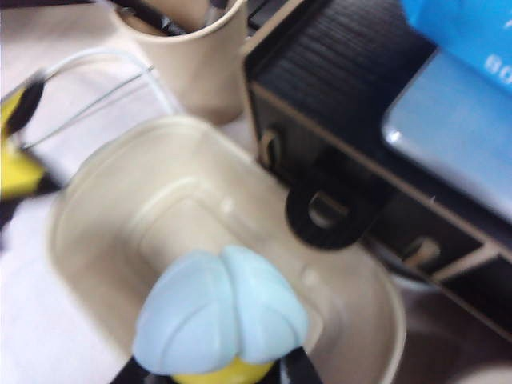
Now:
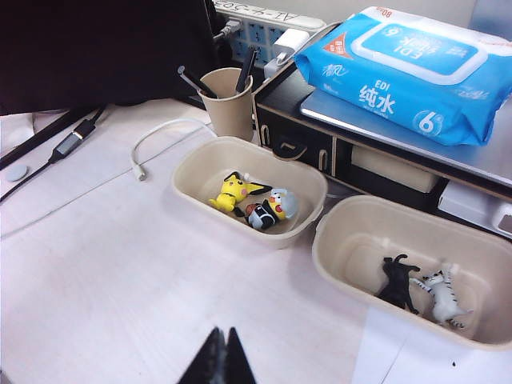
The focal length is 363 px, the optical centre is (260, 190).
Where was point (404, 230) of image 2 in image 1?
out of view
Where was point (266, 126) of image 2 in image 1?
[273, 136]
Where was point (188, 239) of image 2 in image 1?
[99, 355]
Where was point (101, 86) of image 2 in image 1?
out of view
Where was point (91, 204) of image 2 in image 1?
out of view
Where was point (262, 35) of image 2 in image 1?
out of view
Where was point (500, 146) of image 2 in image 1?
out of view
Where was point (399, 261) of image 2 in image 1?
out of view
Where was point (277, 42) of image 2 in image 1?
out of view
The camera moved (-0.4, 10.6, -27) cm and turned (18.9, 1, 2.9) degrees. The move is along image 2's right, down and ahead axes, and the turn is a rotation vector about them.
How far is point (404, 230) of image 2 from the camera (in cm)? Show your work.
Match in image 1: out of view, so can't triangulate
Estimated depth ≈ 38.4 cm
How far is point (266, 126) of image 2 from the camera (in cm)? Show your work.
Match in image 1: (273, 136)
Lens distortion: small
Corrected for the turn = (273, 136) rotated by (-18.9, -1, -2.9) degrees = (267, 256)
Disparity in y = 256 - 126 = 130 px
Pixels from centre = 256 - 190 = 66 px
Depth = (focal length × move down - pixels from centre × move ahead) / disparity = (363 × 10.6 - 66 × (-27)) / 130 = (3847.8 - (-1782)) / 130 = 5629.8 / 130 = 43.3 cm
